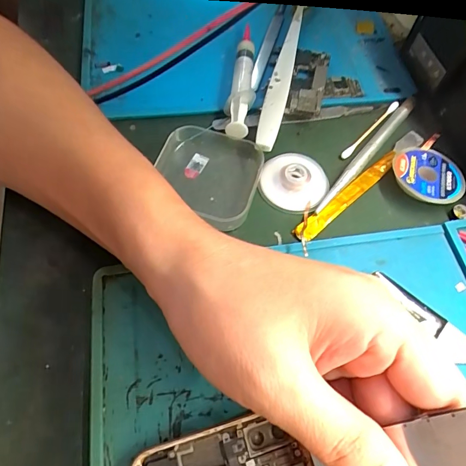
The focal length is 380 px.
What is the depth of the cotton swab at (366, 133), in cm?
26.7
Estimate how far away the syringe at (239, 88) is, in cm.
26.4
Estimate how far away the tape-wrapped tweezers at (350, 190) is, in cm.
24.1
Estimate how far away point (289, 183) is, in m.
0.232
